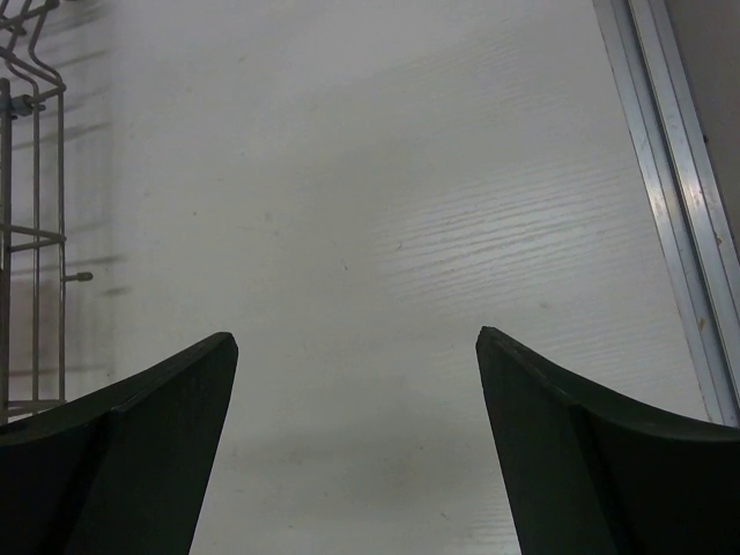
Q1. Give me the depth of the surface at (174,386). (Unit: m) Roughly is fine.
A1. 0.10 m.

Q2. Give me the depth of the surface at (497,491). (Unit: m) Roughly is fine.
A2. 0.26 m.

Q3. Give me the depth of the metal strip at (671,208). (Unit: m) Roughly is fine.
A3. 0.26 m.

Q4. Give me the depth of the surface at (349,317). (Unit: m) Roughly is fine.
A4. 0.29 m.

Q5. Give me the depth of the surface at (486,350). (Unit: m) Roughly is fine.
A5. 0.14 m.

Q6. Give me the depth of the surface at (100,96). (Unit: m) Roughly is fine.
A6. 0.37 m.

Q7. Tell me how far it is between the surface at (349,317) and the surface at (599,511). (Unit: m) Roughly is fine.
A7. 0.23 m.

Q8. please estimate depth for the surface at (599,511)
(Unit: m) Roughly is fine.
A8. 0.07 m.

